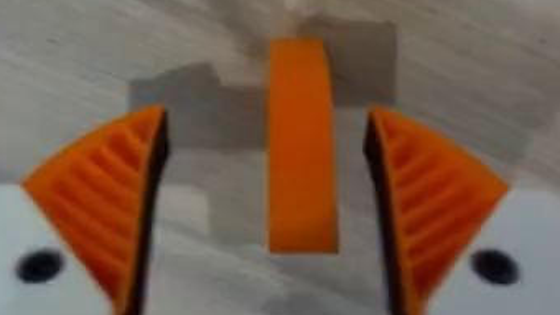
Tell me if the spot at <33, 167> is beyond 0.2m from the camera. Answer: yes
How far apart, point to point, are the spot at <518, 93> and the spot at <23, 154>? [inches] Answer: 8.2
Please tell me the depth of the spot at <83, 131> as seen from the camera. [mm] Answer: 250
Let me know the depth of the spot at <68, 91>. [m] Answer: 0.245
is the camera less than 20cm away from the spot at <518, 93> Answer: no
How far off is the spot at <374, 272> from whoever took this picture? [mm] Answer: 282
